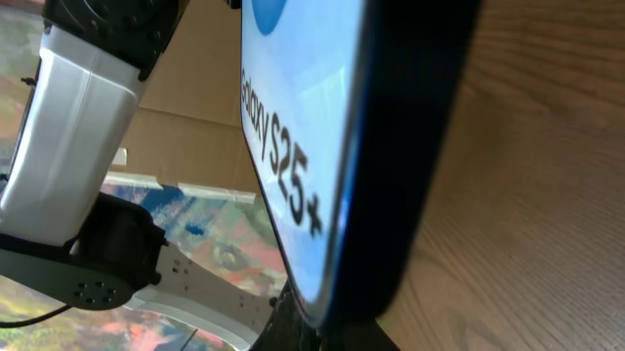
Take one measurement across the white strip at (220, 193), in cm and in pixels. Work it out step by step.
Real span ≈ 22.6 cm
Edges: (179, 188), (254, 198)
Apparent span = sqrt((254 - 179)^2 + (198 - 188)^2) = 76 px
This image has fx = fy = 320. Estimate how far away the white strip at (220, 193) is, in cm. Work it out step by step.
Distance = focal length * real span / apparent span = 320 * 22.6 / 76 = 95.2 cm
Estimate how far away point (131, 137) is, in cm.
86.1
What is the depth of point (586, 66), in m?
0.249
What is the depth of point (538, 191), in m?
0.269
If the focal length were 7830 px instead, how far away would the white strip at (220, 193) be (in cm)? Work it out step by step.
Distance = focal length * real span / apparent span = 7830 * 22.6 / 76 = 2328.4 cm
